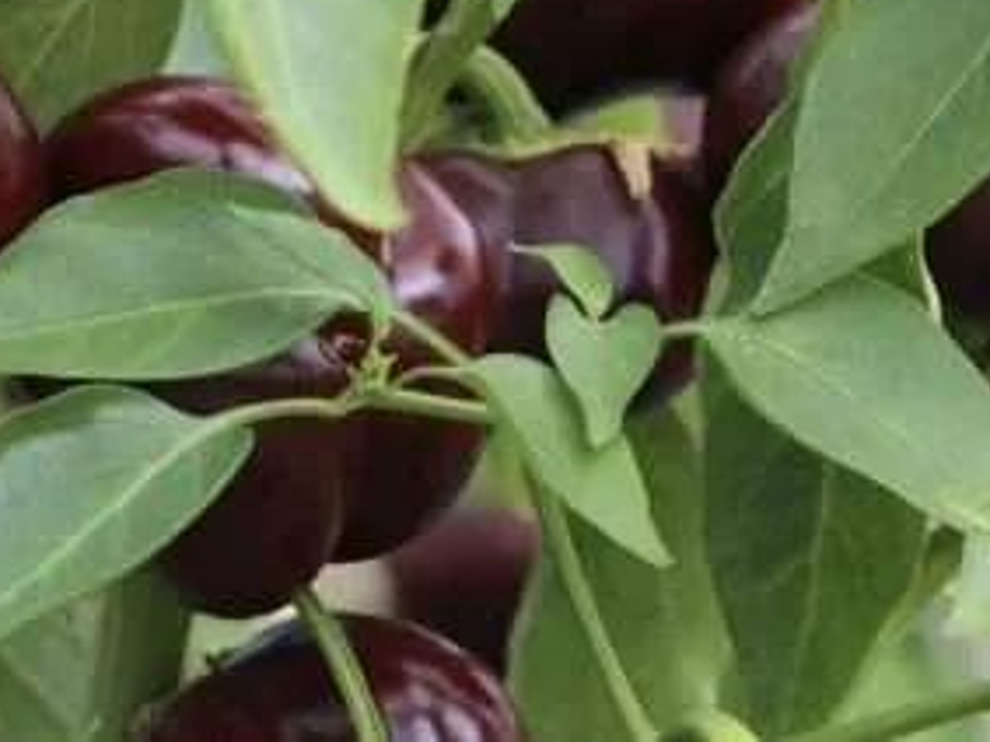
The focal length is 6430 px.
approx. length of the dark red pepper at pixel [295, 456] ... 0.055 m
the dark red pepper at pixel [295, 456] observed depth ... 0.691 m
